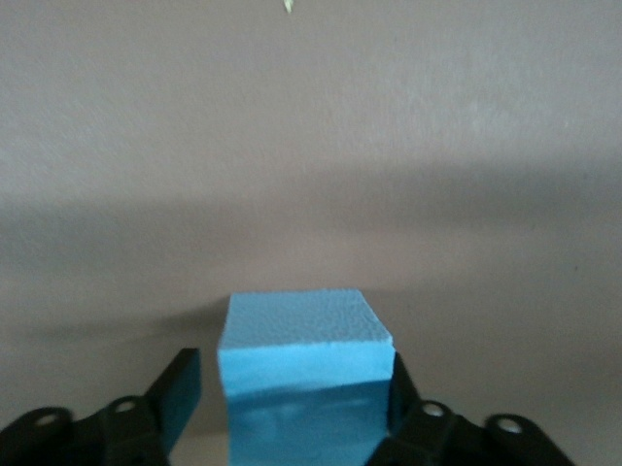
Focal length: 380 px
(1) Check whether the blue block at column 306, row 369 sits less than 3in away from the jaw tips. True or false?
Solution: true
